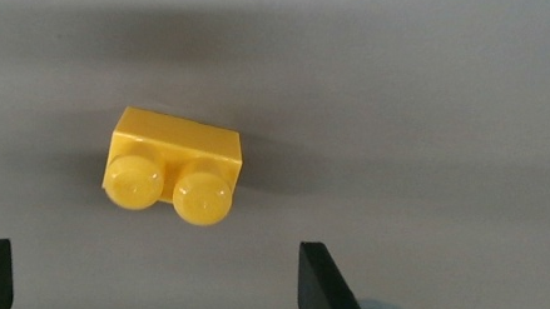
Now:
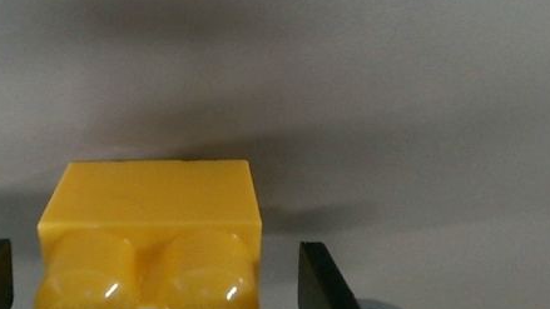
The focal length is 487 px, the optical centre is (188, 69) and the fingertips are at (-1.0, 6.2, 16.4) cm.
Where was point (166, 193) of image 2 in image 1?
[186, 135]
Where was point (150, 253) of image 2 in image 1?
[173, 164]
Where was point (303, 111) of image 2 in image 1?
[281, 107]
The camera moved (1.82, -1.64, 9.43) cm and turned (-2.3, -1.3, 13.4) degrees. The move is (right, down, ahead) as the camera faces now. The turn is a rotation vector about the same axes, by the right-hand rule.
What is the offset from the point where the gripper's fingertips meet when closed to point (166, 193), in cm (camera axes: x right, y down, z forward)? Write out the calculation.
In image 1: (186, 135)
Lens distortion: small
Without the rotation = (186, 135) rotated by (2.3, 1.3, -13.4) degrees = (210, 113)
Disparity in y = 113 − 193 = -80 px
Pixels from centre = 113 − 69 = 44 px
Depth = (focal length × move down − pixels from centre × move ahead) ÷ disparity = (487 × (-1.64) − 44 × 9.43) ÷ (-80) = (-798.68 − 414.92) ÷ (-80) = -1213.6 ÷ (-80) = 15.2 cm
Right of the camera = (x − centre x) × depth ÷ focal length = (166 − 188) × 15.2 ÷ 487 = -0.7 cm
Down from the camera = (y − centre y) × depth ÷ focal length = (193 − 69) × 15.2 ÷ 487 = 3.9 cm
Offset = (right, down, depth) − fingertips = (-0.7, 3.9, 15.2) − (-1.0, 6.2, 16.4) = (0.3, -2.3, -1.2) cm
Is that point where the fingertips would close? no
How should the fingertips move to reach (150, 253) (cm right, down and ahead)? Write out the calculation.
In image 1: (173, 164)
Lens distortion: small
Without the rotation = (173, 164) rotated by (2.3, 1.3, -13.4) degrees = (204, 144)
Disparity in y = 144 − 253 = -109 px
Pixels from centre = 144 − 69 = 75 px
Depth = (focal length × move down − pixels from centre × move ahead) ÷ disparity = (487 × (-1.64) − 75 × 9.43) ÷ (-109) = (-798.68 − 707.25) ÷ (-109) = -1505.93 ÷ (-109) = 13.8 cm
Right of the camera = (x − centre x) × depth ÷ focal length = (150 − 188) × 13.8 ÷ 487 = -1.1 cm
Down from the camera = (y − centre y) × depth ÷ focal length = (253 − 69) × 13.8 ÷ 487 = 5.2 cm
Offset = (right, down, depth) − fingertips = (-1.1, 5.2, 13.8) − (-1.0, 6.2, 16.4) = (-0.1, -1.0, -2.6) cm
Is that point where the fingertips would close? maybe
